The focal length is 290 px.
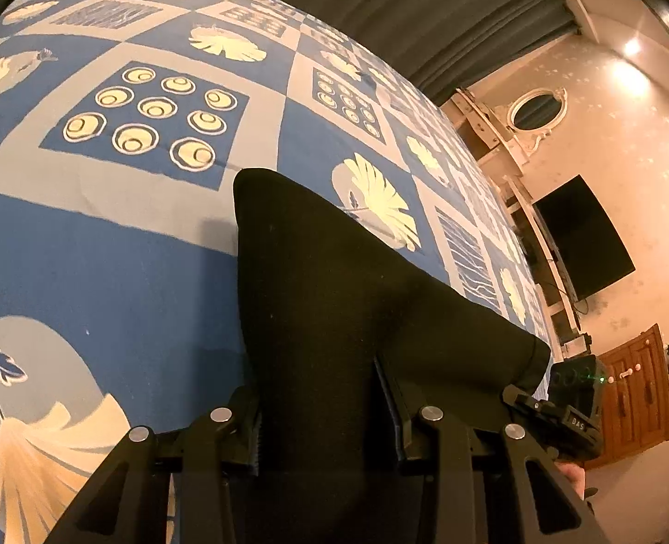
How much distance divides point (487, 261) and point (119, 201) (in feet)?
1.819

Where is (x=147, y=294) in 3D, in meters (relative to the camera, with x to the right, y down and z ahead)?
(-0.090, 0.010, 0.116)

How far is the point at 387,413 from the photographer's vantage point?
0.083 meters

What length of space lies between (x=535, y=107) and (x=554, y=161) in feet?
2.656

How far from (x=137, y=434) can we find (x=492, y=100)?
145.69 inches

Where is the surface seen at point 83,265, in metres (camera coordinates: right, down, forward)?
(-0.122, -0.005, 0.098)

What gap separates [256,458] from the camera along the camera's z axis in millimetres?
61

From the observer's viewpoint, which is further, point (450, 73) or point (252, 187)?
point (450, 73)

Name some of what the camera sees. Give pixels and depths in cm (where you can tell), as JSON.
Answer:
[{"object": "wooden cabinet", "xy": [635, 391]}, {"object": "black TV", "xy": [585, 238]}, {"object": "black pants", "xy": [325, 293], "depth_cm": 10.9}, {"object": "blue patterned bedspread", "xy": [94, 265], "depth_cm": 10.2}]

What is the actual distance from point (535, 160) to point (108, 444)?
295.7cm

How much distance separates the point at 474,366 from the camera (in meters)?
0.150

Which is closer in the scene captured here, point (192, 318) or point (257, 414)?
point (257, 414)

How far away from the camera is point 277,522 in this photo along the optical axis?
0.207ft

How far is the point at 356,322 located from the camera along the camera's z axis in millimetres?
109

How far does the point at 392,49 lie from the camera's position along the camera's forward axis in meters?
2.142

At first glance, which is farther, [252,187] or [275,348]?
[252,187]

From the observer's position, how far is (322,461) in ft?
0.255

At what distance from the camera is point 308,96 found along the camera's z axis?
0.340m
